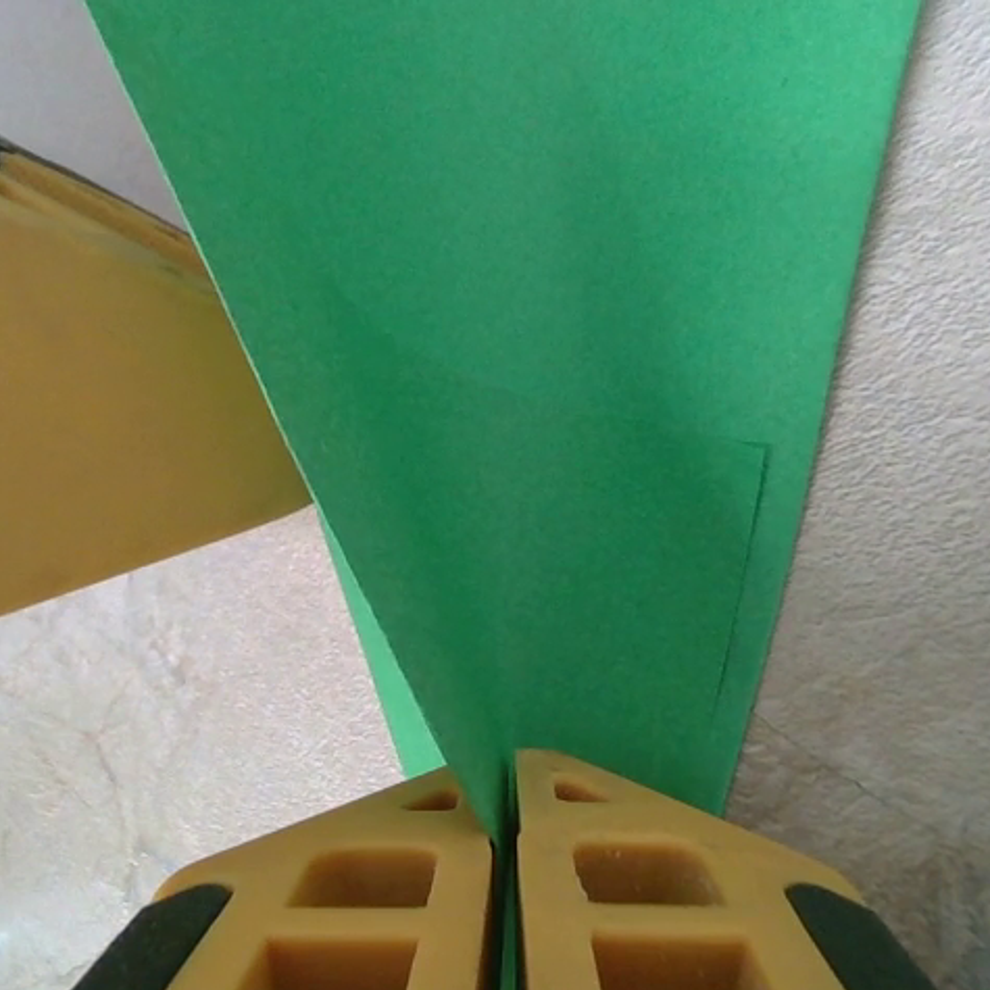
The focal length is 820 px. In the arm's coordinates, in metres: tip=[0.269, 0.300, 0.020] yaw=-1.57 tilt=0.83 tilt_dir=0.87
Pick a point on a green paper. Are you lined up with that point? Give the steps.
Green paper: pixel (530, 249)
Going straight down, the gripper lands at: (556, 773)
Offset right in the image: about -0.003 m
Offset up in the image: about 0.065 m
Image right, in the arm's axes = (cos(yaw), sin(yaw)) = (cos(-1.57), sin(-1.57)) = (0.001, -1.000)
Image up, in the arm's axes = (-sin(yaw), cos(yaw)) = (1.000, 0.001)
Move = offset right * image right + offset up * image up = -0.003 * (0.001, -1.000) + 0.065 * (1.000, 0.001) = (0.065, 0.003) m
Goal = tip + move = (0.269, 0.300) + (0.065, 0.003) = (0.334, 0.303) m
Length of the move = sqrt(0.065^2 + 0.003^2) = 0.065 m
Lined up (within 0.02 m)? 0.065 >= 0.02, so no
